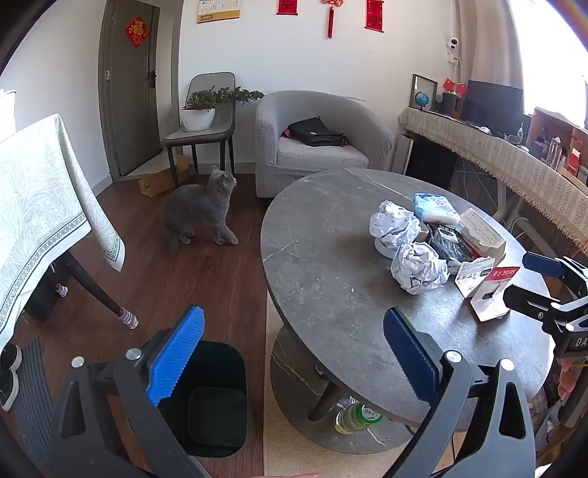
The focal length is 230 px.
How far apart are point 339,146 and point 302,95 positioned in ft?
1.587

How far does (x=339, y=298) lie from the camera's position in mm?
181

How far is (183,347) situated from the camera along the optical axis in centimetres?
8.2

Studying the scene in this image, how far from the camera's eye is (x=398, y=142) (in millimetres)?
1481

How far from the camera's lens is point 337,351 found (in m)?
0.143

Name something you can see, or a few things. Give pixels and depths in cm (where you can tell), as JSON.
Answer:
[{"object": "grey armchair", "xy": [316, 147], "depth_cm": 112.8}, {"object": "cloth-covered table", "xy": [40, 206]}, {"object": "black trash bin", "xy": [212, 400], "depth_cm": 48.4}, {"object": "grey cat", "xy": [199, 213], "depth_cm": 87.3}, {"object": "potted plant", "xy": [199, 113], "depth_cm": 108.9}, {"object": "draped shelf", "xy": [514, 161]}]

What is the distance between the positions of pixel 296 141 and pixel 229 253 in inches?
29.66

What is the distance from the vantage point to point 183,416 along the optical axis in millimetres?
418

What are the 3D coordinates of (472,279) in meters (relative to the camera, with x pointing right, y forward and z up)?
(0.201, 0.190, -0.040)

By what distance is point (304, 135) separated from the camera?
1173 mm

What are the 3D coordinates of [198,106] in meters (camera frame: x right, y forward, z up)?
(-0.520, 1.012, 0.764)

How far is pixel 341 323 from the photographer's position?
0.531ft

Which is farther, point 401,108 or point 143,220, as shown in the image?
point 401,108

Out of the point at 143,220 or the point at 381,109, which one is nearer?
the point at 143,220

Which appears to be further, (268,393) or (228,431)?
(268,393)

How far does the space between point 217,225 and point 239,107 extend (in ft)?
3.210

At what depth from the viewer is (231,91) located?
3.847ft

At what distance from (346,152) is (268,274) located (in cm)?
110.3
